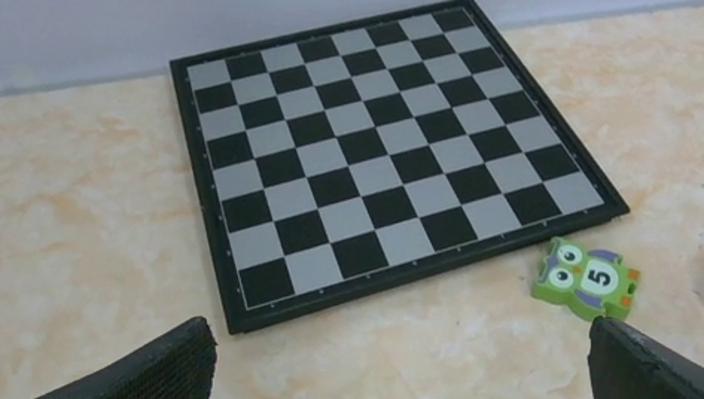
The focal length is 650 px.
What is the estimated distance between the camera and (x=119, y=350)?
46.7cm

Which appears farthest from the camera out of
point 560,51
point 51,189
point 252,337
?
point 560,51

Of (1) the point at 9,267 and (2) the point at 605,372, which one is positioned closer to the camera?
(2) the point at 605,372

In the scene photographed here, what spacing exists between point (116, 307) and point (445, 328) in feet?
0.809

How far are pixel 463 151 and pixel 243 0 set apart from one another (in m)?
0.279

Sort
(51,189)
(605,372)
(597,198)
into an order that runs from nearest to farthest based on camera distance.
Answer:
(605,372) → (597,198) → (51,189)

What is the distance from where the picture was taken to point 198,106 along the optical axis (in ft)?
1.980

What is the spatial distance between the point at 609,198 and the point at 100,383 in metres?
0.463

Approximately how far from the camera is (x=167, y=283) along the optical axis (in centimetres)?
50.2

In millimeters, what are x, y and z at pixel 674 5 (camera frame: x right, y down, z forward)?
(364, -219, 712)

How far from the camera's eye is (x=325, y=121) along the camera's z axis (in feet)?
1.894

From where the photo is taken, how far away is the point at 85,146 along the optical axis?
0.611m

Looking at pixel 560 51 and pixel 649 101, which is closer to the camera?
pixel 649 101

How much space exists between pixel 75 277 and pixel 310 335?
19.5 cm

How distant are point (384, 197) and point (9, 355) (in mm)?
298

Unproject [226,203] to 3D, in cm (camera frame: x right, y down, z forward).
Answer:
(-9.8, 0.4, 52.4)

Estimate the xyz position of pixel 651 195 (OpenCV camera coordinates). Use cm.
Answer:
(25.0, -0.3, 52.1)

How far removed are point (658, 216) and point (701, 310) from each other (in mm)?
89

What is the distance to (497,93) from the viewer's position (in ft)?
1.922

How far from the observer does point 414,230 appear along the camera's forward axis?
1.610 feet

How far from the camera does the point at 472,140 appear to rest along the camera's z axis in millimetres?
549

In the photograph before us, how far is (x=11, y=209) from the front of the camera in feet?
1.855

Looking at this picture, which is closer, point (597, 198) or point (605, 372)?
point (605, 372)
